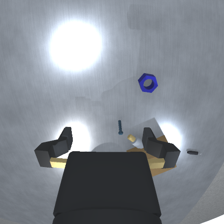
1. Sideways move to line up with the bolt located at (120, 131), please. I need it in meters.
0.023 m to the right.
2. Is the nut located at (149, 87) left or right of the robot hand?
Right.
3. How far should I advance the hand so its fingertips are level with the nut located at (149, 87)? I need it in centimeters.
6.7 cm.
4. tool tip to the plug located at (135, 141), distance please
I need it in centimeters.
10.1 cm.
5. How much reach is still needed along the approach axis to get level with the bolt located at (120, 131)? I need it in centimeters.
7.0 cm.
